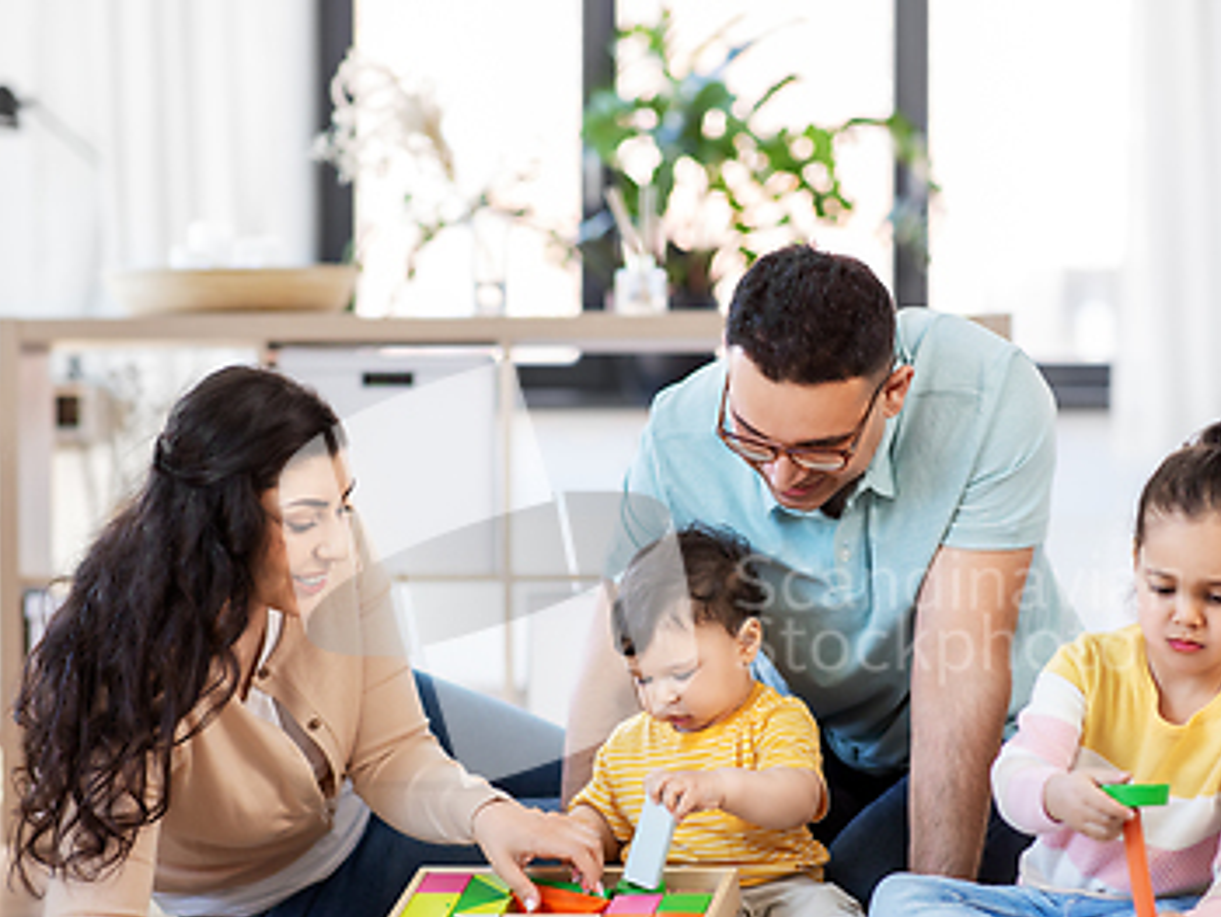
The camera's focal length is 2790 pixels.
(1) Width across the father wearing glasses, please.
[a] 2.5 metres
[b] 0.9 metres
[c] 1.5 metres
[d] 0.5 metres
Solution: d
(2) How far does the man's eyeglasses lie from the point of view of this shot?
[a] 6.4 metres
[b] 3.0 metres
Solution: b
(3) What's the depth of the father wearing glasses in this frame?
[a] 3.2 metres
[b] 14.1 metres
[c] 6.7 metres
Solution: a
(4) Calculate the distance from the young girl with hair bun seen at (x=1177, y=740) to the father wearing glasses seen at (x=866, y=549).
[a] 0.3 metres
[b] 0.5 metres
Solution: b
